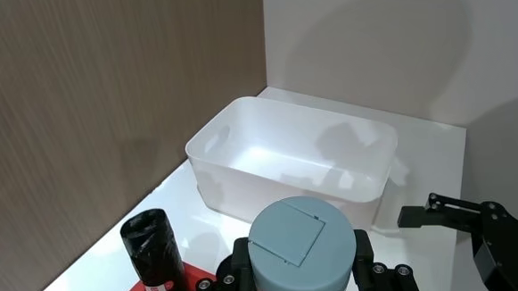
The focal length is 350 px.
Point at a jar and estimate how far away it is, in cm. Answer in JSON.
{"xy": [301, 246], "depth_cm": 16.6}
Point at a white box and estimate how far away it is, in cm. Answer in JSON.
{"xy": [264, 151], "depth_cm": 70.7}
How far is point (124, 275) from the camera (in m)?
0.49
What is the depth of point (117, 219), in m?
0.57
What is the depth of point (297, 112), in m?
0.64
